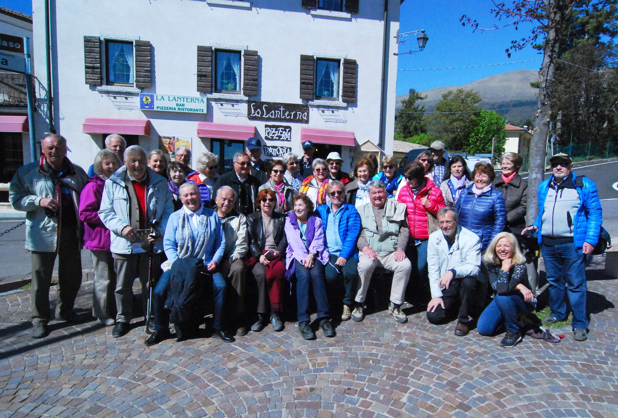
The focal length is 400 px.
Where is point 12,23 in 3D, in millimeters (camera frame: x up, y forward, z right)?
(9450, 20375, -15153)

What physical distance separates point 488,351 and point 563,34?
4.07 m

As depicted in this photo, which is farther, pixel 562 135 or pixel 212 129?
pixel 562 135

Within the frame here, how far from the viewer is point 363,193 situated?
541 centimetres

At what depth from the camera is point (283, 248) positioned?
4.61 meters

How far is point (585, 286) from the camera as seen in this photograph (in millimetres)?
4211

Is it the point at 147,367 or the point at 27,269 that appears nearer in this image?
the point at 147,367

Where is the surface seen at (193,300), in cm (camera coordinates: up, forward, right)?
(-88, 386, -112)

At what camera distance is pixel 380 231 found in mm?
4914

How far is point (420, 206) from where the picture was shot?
4926 mm

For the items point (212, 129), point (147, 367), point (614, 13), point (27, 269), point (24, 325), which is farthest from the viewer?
point (614, 13)

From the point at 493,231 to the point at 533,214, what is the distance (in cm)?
54

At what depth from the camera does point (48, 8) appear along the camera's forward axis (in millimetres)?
12094

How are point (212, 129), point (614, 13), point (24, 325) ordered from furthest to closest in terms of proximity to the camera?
point (614, 13)
point (212, 129)
point (24, 325)

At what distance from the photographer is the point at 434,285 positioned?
4453 millimetres

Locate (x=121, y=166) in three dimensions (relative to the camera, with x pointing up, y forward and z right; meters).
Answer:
(0.47, 4.46, -2.10)

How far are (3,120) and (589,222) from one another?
1736 cm

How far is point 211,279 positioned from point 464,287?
270 cm

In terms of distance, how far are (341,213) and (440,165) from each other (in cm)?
210

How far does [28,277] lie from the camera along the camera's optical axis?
579 cm

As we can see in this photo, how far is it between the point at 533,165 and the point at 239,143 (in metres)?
10.5

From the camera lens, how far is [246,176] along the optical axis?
5.38 meters
